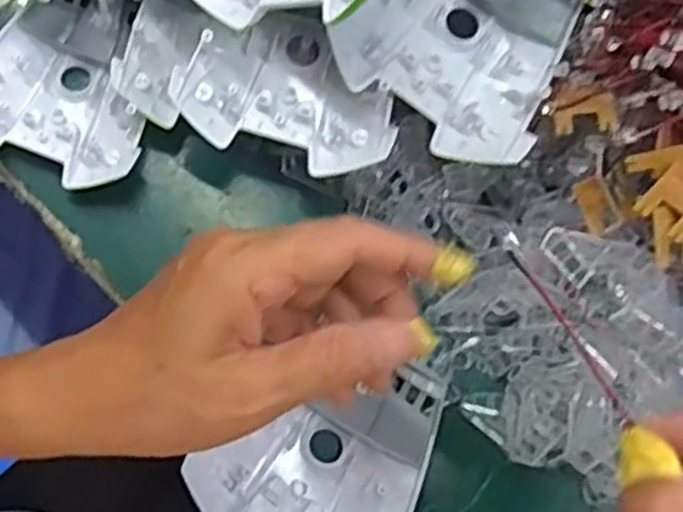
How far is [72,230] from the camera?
389mm

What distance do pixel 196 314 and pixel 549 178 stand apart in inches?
8.27

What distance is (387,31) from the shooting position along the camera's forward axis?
0.36 meters

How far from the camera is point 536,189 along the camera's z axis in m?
0.40

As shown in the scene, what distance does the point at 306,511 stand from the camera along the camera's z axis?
373mm

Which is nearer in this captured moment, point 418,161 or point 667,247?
point 667,247

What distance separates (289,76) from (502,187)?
0.12m

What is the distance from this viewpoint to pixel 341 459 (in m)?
0.38

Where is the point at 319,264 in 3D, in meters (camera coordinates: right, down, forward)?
(-0.008, 0.002, 0.265)

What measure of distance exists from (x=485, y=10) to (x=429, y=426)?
0.19 m

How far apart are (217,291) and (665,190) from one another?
0.20 m

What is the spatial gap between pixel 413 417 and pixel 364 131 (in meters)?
0.14

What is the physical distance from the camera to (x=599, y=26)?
0.35 meters

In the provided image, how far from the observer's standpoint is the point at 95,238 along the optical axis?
1.279 ft

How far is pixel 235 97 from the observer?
1.208 ft

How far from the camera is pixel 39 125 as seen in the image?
0.38 metres

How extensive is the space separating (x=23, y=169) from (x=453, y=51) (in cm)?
21.7

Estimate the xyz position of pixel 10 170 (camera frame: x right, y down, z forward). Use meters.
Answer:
(-0.168, -0.043, 0.382)

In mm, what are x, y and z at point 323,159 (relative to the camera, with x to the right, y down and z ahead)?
(-9, -45, 366)
